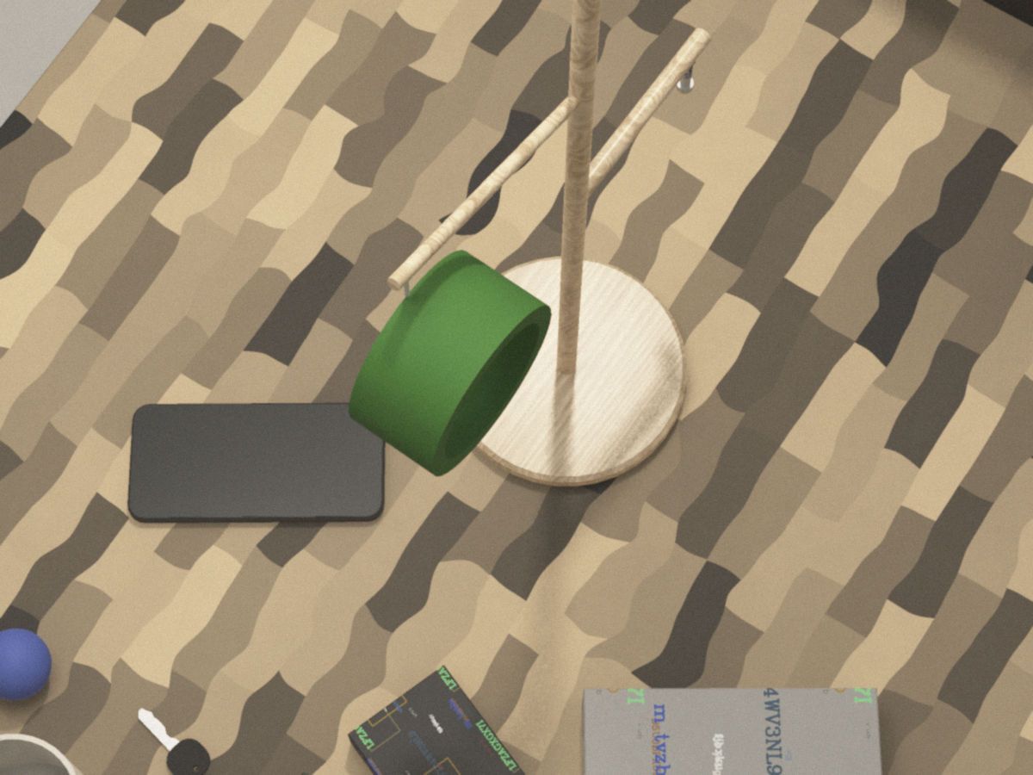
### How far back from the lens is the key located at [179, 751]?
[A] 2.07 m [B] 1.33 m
[B]

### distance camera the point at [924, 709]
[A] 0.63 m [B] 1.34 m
[B]

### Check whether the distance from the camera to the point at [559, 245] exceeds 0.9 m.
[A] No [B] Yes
[B]

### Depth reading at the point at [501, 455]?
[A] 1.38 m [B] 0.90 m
[A]

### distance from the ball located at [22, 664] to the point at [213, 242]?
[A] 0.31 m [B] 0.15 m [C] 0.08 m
[A]

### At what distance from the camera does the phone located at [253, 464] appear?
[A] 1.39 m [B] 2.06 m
[A]

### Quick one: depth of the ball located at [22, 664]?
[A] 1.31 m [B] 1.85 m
[A]

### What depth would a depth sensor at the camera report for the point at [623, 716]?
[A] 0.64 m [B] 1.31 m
[B]

